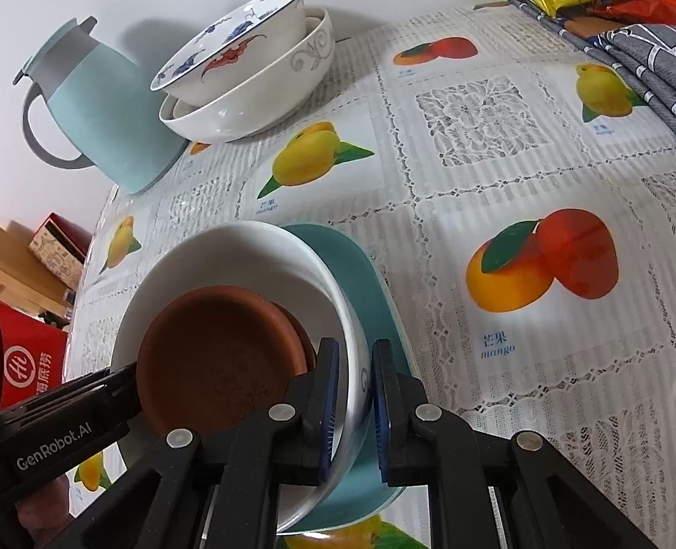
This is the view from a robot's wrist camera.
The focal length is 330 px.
**The spot at (441,39) or the brown clay bowl @ (220,361), which one's closer?**
the brown clay bowl @ (220,361)

**The spot at (202,156) closer than 50 centimeters to the lens? True or false?**
true

**Of the two, the spot at (373,122) and the spot at (364,54), which one is farther back?**
the spot at (364,54)

**The spot at (511,182) is how far from the camera (centimeters)? No need to be exact.**
around 17 centimeters

**At what distance from the camera does the spot at (546,424) appear (centimeters)? No need to be exact.**
around 11 centimeters

**distance from camera to the spot at (488,254) (centimeters)? No need to be exact.**
around 16 centimeters

**Using depth, how far is the spot at (364,54) from the brown clay bowl @ (220,361) (centimeters)? No need to be exact.**
around 33 centimeters

